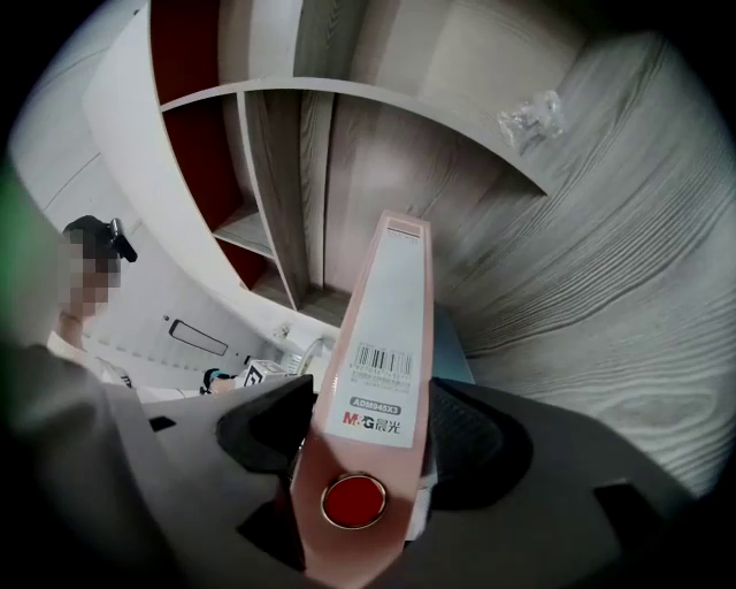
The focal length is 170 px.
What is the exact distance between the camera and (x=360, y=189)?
310mm

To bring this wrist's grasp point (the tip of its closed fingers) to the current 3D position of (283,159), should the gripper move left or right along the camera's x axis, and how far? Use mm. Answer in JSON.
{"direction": "left", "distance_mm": 130}

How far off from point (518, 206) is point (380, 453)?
0.269 meters

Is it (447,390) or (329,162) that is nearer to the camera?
(447,390)

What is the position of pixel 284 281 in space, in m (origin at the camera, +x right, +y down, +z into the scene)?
(-0.214, -0.028, 0.410)

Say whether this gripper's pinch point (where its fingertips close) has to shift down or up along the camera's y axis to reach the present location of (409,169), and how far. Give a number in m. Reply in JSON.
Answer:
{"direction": "up", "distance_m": 0.260}

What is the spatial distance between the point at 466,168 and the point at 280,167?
0.295 metres

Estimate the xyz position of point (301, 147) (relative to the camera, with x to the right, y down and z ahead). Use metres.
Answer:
(-0.120, -0.255, 0.242)

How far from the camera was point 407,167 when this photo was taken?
0.252 m

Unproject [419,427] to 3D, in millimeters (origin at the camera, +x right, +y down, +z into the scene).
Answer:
(25, 68, 73)

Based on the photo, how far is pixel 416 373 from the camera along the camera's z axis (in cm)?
8.9

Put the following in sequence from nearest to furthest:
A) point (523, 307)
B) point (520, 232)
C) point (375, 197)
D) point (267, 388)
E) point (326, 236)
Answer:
point (267, 388) → point (523, 307) → point (520, 232) → point (375, 197) → point (326, 236)

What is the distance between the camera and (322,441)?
0.213 feet

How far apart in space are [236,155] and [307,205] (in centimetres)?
22.6

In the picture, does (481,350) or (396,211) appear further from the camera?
(396,211)

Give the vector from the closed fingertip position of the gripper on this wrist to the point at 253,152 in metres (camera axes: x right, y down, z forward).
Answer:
(-0.141, -0.231, 0.053)

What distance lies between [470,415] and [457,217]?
1.119 feet

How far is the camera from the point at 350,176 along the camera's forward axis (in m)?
0.292

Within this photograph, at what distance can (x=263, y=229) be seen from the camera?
1.254 feet

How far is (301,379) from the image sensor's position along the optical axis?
8.0 cm

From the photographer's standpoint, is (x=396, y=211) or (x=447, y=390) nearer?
(x=447, y=390)

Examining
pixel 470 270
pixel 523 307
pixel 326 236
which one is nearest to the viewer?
pixel 523 307

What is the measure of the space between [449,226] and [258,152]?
34.6 centimetres

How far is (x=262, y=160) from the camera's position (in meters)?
0.181

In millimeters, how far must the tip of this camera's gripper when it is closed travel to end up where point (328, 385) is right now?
29

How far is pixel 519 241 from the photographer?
151mm

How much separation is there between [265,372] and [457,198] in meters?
0.452
